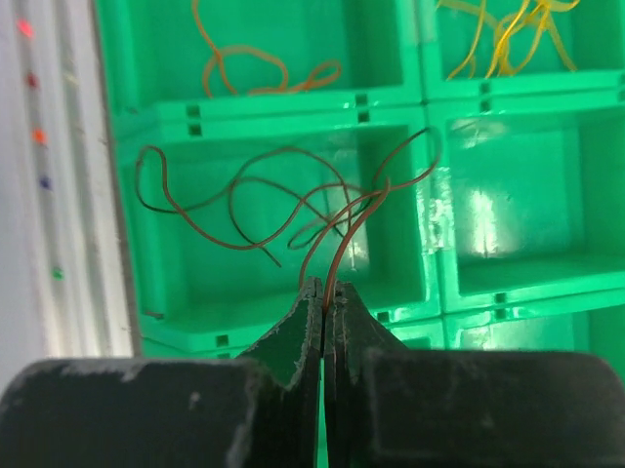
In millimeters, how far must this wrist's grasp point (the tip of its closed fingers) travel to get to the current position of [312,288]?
21

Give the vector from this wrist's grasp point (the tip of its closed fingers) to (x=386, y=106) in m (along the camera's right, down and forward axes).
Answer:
(0.034, -0.088, 0.079)

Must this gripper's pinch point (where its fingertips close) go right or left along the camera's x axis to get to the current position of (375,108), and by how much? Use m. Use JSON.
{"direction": "right", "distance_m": 0.028}

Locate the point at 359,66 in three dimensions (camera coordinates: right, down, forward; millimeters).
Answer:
(34, -117, 294)

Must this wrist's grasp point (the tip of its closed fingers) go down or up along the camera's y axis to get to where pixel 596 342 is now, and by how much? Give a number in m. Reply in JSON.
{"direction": "down", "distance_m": 0.069}

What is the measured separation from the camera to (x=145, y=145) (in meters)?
0.24

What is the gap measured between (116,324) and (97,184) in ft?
0.34

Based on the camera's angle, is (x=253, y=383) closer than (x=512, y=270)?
Yes

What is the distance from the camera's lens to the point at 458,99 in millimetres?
231

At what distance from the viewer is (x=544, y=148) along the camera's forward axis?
1.036ft

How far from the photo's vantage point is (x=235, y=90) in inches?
11.62

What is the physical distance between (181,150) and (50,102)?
0.15m

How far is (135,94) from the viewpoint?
25.3 centimetres

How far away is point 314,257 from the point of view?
0.31 m

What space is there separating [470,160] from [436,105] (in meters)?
0.10

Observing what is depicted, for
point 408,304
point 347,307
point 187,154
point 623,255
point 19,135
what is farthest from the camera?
point 19,135

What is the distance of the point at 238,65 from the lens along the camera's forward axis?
0.967 feet

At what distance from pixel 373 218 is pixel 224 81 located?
0.463ft

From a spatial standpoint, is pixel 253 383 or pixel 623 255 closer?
pixel 253 383

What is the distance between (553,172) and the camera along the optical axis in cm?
31.8

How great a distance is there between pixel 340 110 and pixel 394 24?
0.190 feet

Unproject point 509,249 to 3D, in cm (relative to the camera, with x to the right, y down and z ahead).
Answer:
(15.3, 1.2, 31.9)

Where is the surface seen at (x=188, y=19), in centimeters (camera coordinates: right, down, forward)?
(-8.2, -14.4, 28.6)

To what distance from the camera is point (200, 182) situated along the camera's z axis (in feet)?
0.97

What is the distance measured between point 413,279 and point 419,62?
12.3cm

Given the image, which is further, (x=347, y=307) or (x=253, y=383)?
(x=347, y=307)

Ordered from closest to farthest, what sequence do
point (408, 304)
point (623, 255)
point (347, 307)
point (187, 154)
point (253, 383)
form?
point (253, 383)
point (347, 307)
point (408, 304)
point (187, 154)
point (623, 255)
